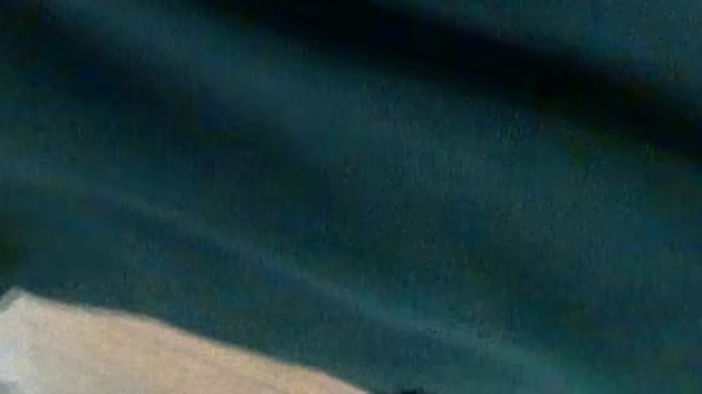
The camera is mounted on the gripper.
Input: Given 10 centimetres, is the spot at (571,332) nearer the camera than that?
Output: no
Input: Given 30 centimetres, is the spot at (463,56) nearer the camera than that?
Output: yes
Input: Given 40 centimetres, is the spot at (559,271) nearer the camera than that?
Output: yes
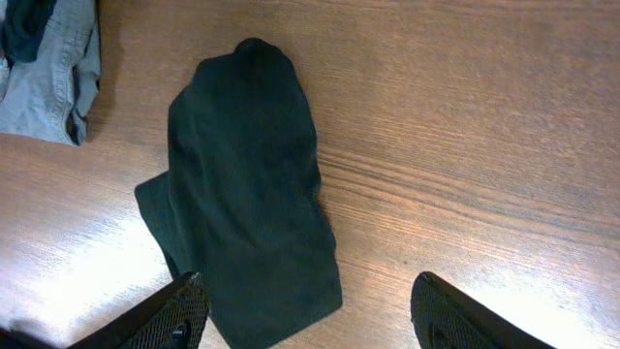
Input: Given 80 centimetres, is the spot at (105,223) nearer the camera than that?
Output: yes
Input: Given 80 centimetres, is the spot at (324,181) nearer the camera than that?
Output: yes
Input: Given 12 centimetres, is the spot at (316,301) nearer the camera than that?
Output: no
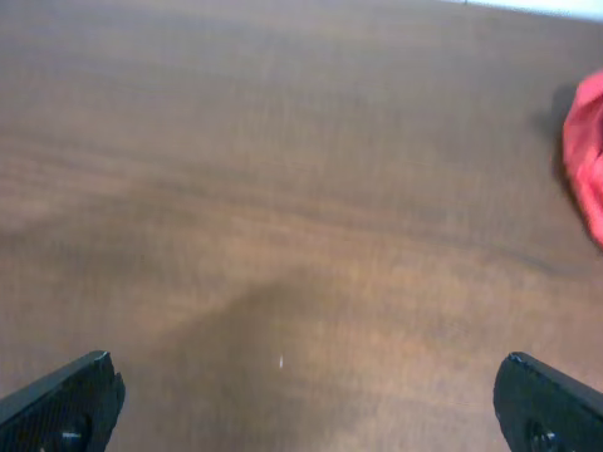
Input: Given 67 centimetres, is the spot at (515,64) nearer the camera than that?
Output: yes
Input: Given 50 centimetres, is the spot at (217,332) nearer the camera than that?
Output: yes
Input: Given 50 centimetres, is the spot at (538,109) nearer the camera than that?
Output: yes
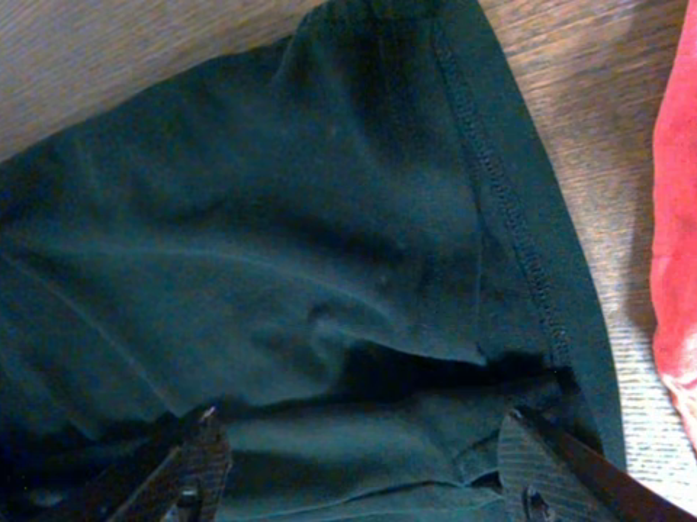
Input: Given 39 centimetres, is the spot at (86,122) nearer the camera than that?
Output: yes
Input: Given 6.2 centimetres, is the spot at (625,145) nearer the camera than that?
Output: no
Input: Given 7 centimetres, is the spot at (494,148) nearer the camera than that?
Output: no
